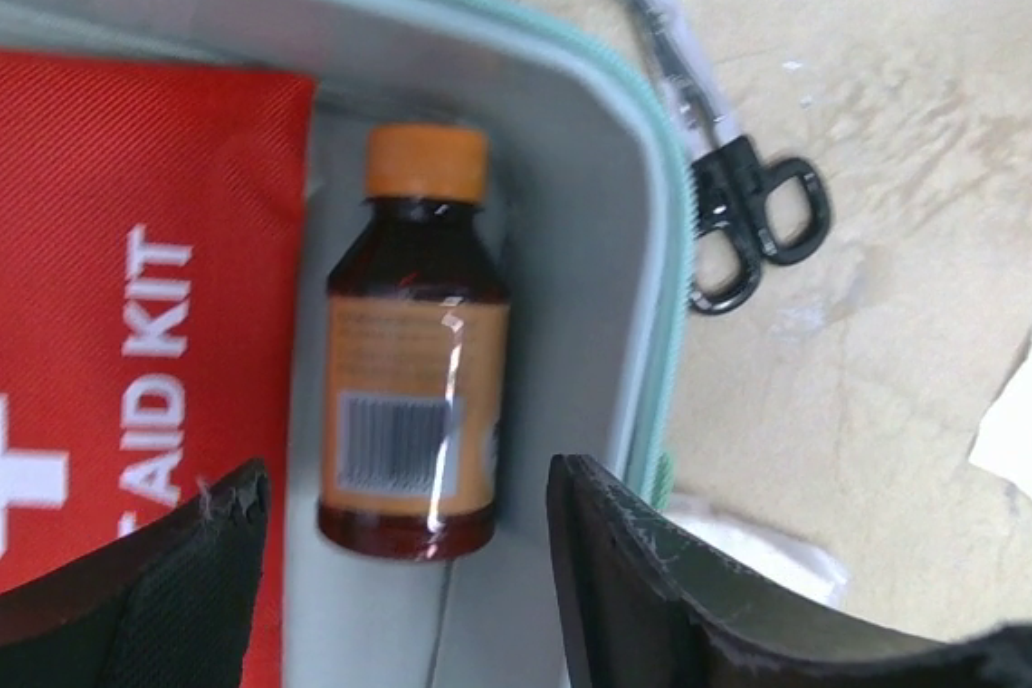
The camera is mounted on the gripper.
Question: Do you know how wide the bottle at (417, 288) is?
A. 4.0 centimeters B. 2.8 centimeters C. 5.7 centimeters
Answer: A. 4.0 centimeters

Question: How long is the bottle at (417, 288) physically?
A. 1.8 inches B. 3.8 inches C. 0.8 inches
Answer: B. 3.8 inches

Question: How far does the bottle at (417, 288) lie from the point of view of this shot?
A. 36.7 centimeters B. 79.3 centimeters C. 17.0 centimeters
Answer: C. 17.0 centimeters

